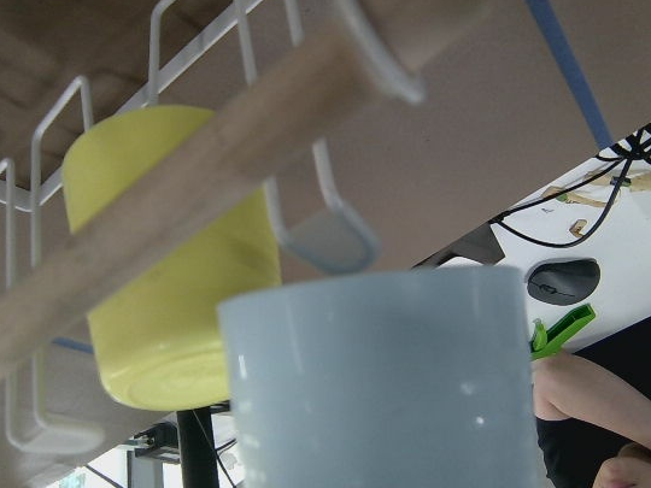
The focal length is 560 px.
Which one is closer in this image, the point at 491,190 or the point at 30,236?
the point at 30,236

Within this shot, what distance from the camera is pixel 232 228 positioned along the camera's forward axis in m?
0.17

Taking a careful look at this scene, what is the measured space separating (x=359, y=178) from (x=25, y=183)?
0.624ft

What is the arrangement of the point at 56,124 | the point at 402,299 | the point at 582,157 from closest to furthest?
1. the point at 402,299
2. the point at 56,124
3. the point at 582,157

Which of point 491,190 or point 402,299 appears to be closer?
point 402,299

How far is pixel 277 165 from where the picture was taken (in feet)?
0.28

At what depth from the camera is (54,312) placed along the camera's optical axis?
0.10 m

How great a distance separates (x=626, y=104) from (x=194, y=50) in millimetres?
274

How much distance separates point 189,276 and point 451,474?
0.09 metres

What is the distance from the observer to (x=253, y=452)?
0.350 ft

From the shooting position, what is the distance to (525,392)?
110mm

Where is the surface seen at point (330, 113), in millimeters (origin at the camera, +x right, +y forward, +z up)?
(1, 80, 19)

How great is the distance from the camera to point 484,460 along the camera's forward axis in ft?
0.33

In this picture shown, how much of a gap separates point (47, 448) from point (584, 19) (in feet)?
1.05

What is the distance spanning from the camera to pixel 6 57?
0.805 ft

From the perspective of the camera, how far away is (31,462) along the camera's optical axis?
23.65 inches

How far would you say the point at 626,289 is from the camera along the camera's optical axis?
0.84 meters

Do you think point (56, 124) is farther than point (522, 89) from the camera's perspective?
No

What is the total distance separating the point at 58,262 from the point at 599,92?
338 mm

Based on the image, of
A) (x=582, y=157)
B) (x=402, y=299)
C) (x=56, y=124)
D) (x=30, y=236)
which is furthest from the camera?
(x=582, y=157)

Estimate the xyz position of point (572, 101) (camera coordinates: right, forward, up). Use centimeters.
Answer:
(15.4, 34.1, 8.9)

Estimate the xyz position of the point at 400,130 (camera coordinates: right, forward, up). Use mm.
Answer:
(45, 331, 68)

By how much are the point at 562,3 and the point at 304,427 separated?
10.75 inches
